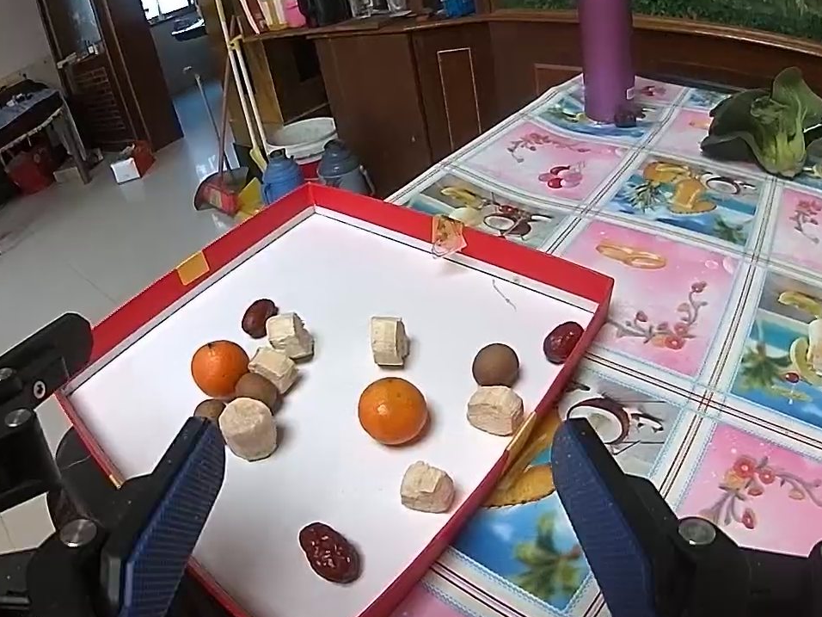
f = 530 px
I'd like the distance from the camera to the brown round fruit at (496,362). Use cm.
Roughly 26.3 cm.
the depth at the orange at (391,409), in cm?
Roughly 23.9 cm.
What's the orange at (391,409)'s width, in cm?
Roughly 3.3 cm.
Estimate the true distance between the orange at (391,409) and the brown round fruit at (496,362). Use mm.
Roughly 61 mm.
